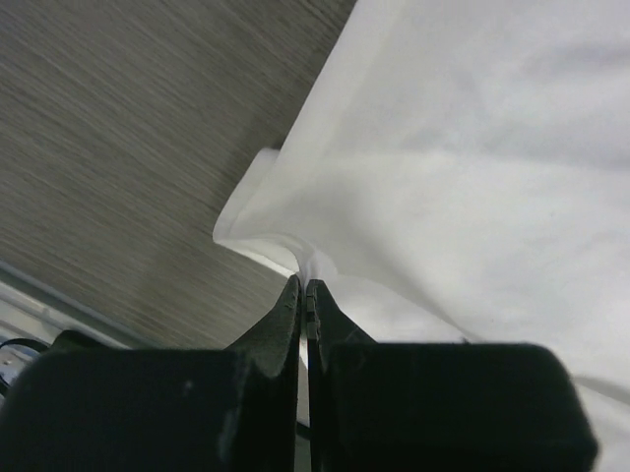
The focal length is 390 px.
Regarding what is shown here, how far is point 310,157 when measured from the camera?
216 mm

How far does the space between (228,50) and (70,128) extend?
10.5 cm

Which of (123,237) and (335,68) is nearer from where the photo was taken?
(335,68)

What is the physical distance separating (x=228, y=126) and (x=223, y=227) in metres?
0.07

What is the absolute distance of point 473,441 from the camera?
0.03m

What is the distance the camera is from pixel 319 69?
7.59 inches

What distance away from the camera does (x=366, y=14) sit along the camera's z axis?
7.03 inches

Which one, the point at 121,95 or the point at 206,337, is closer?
the point at 121,95

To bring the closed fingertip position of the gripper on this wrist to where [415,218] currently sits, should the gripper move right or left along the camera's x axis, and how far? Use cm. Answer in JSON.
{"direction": "right", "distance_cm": 6.3}

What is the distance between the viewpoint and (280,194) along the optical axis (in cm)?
22.8

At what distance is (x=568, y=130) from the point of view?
0.648 feet

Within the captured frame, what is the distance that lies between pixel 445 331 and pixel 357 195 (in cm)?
12.3

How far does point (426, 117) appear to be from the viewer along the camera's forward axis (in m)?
0.20

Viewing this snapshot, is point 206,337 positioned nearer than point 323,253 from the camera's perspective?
No

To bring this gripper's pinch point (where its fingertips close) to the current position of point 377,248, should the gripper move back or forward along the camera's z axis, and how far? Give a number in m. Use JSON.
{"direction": "forward", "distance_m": 0.093}

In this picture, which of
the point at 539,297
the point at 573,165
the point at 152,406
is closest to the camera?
the point at 152,406

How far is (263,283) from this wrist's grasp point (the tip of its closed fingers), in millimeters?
120

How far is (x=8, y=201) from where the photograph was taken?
9.71 inches

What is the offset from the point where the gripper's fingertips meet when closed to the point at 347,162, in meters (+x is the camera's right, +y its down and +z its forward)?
(0.021, -0.060, 0.066)

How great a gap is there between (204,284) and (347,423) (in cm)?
25.0

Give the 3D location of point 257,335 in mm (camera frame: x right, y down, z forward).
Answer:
(-14, 23, 90)

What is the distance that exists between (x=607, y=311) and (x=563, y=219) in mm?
83

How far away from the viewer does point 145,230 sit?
0.821 feet

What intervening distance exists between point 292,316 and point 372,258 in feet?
0.49

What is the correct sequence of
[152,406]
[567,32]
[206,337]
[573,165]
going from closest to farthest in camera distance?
1. [152,406]
2. [567,32]
3. [573,165]
4. [206,337]

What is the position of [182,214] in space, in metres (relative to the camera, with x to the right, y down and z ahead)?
(-0.083, -0.015, 0.242)

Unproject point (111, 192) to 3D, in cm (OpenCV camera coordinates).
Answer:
(-12.6, -2.8, 23.7)
